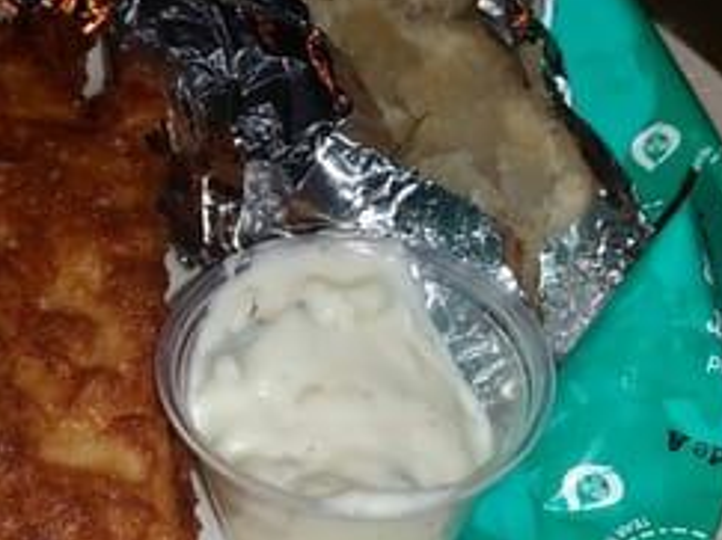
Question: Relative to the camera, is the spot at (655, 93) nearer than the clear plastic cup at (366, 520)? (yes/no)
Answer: no

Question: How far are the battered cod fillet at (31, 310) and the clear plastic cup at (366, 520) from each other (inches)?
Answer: about 3.1 in

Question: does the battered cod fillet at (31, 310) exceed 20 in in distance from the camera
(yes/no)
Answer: no

